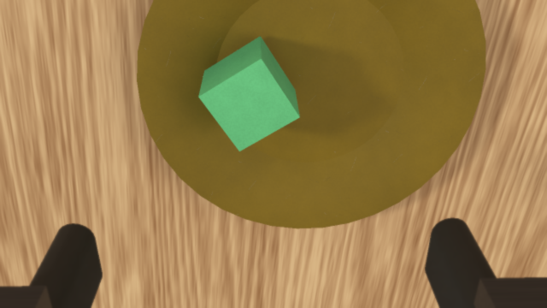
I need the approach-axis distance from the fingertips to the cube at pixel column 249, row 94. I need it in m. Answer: Still 0.091 m.
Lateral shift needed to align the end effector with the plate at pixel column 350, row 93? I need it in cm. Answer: 4.4 cm right or so.
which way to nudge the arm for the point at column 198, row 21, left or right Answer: From what I can see, left.
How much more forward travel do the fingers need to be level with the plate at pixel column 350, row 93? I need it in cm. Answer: Roughly 12.6 cm.
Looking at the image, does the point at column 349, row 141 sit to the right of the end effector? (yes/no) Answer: Yes
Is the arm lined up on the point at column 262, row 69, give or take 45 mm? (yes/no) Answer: Yes
